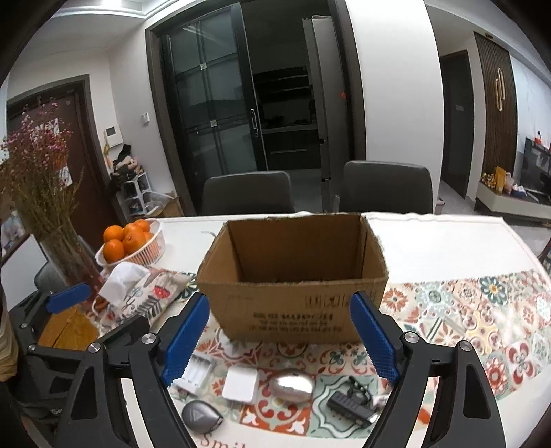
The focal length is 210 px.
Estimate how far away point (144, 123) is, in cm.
137.6
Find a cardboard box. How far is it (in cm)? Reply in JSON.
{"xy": [301, 255], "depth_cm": 37.6}
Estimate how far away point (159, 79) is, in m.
1.174
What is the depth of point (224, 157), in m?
1.579
